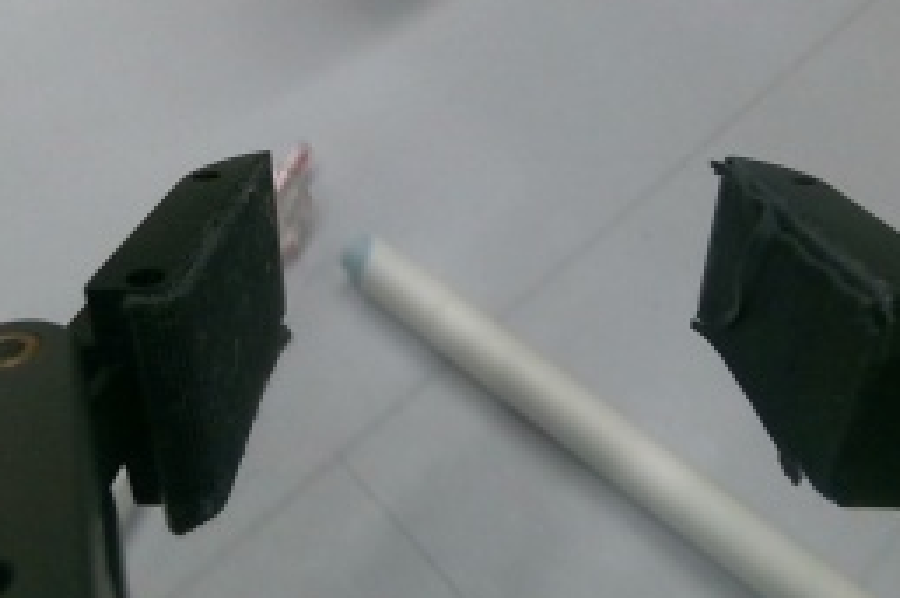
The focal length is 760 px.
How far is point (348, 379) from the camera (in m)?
0.174
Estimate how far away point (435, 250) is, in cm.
19.2
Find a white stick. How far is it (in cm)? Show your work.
Position in the image: (614, 445)
Edge pixels: (629, 498), (668, 448)
Size in pixels = √((668 − 629)² + (498 − 448)²) = 63 px
True size ≈ 1.3 cm
Distance = focal length × true size / size in pixels = 760 × 1.3 / 63 = 15.7 cm
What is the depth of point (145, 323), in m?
0.076
